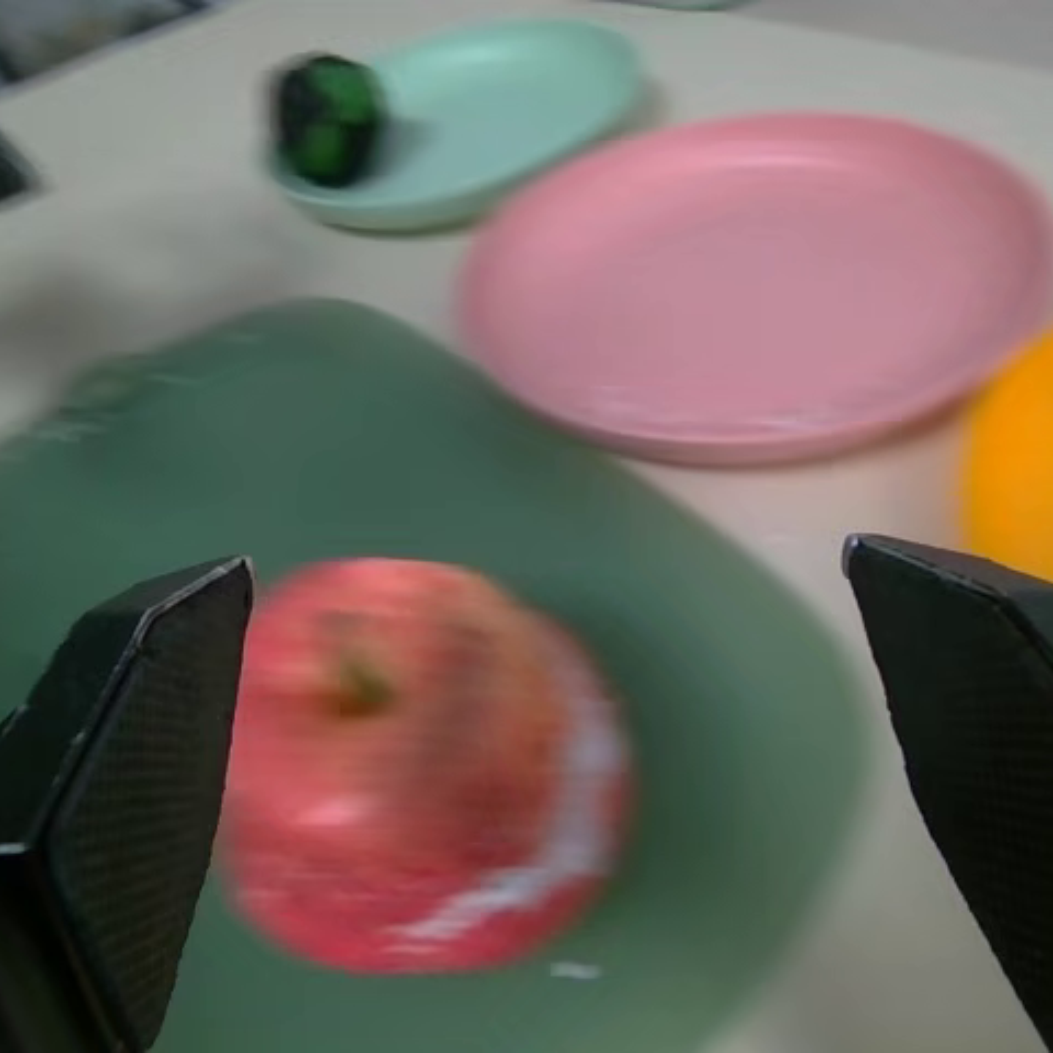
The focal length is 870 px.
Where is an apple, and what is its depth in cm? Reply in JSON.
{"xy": [428, 773], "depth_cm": 13.9}
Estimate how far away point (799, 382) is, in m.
0.269
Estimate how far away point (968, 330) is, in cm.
25.6
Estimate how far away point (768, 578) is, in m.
0.227
